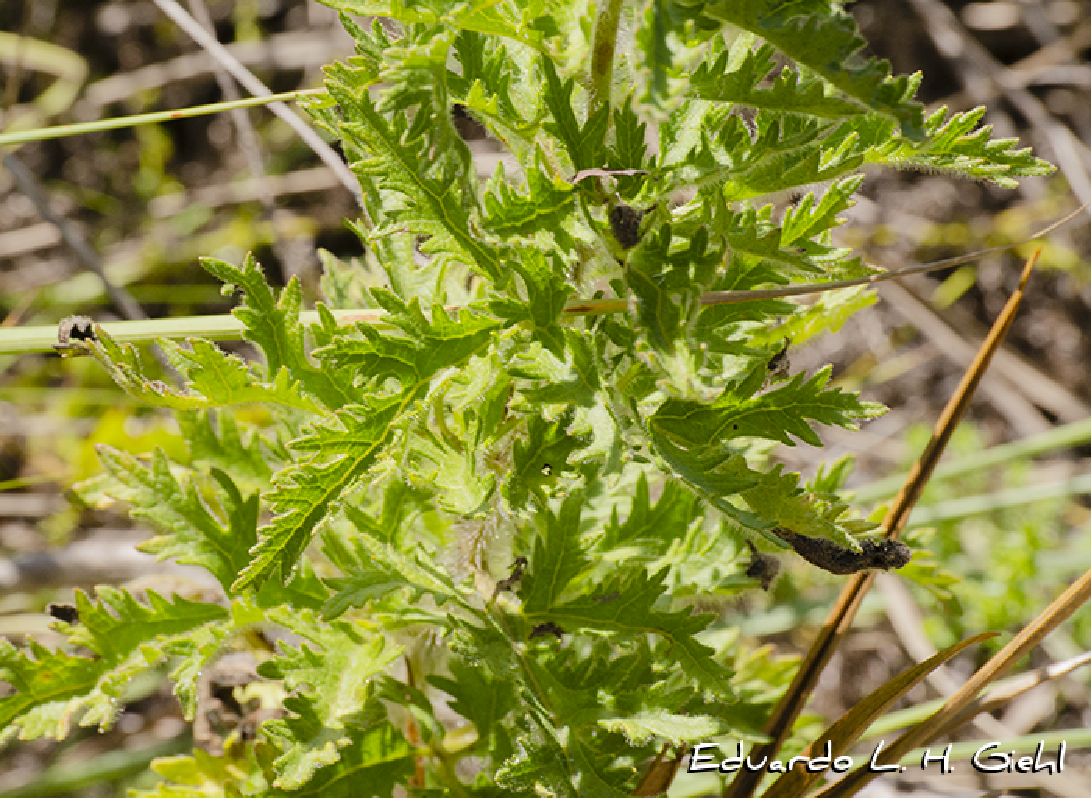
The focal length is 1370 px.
Operator: I want to know how far the serrated green leaf at (x=766, y=413) is from the camera. In cm, please. Tell me briefly.
Robot: The range from the camera to the serrated green leaf at (x=766, y=413) is 19.6cm.
